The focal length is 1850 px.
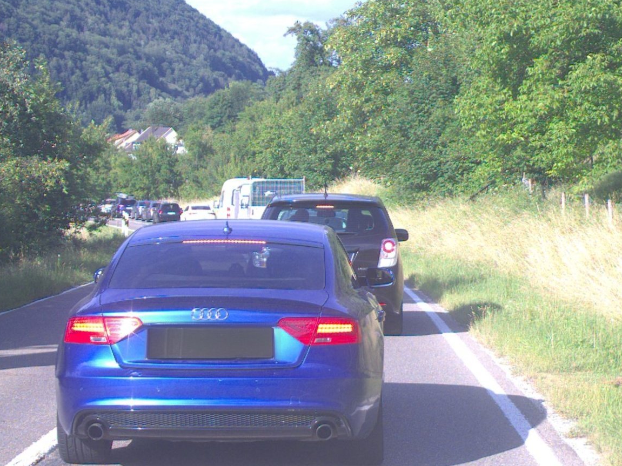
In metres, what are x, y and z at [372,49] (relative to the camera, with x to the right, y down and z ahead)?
(2.66, -7.84, 79.54)

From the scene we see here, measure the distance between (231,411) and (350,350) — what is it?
71 centimetres

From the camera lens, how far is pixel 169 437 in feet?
31.3

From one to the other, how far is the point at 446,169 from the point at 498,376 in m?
57.0

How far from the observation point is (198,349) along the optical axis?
9722 mm

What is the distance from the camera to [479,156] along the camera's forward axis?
199ft

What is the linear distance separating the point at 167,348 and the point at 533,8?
37.4 meters

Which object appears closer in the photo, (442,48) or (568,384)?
(568,384)

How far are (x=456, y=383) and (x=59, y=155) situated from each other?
111 feet

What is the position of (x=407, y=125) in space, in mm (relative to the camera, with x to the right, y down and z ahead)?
(4128, -4583, 78937)

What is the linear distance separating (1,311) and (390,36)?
54852mm

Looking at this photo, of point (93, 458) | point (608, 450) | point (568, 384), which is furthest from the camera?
point (568, 384)

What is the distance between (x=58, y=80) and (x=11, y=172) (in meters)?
12.1

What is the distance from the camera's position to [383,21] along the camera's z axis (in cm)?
7907

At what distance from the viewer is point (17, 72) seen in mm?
44881

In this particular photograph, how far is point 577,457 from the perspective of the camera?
11.2 m

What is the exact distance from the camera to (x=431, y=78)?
237ft

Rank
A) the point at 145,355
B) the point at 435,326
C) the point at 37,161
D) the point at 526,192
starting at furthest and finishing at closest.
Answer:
the point at 526,192 → the point at 37,161 → the point at 435,326 → the point at 145,355

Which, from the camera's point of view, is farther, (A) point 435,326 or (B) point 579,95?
(B) point 579,95

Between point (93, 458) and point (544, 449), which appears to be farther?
point (544, 449)

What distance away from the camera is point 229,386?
9299mm

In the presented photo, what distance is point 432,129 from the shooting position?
72005 mm

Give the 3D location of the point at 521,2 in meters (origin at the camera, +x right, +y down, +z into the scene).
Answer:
(5.19, -5.64, 45.52)
